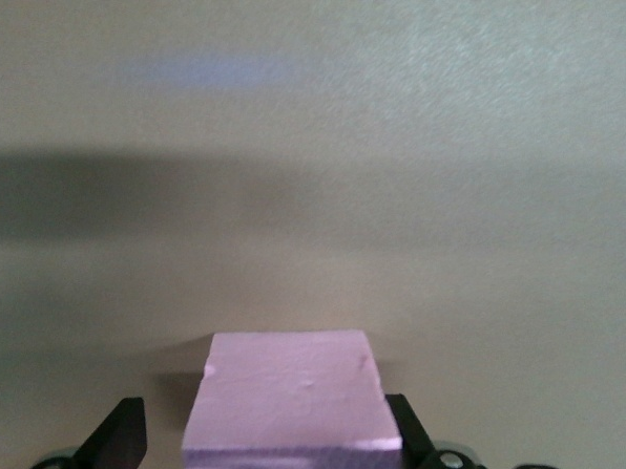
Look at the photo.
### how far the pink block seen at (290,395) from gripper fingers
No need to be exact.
About 4 cm.

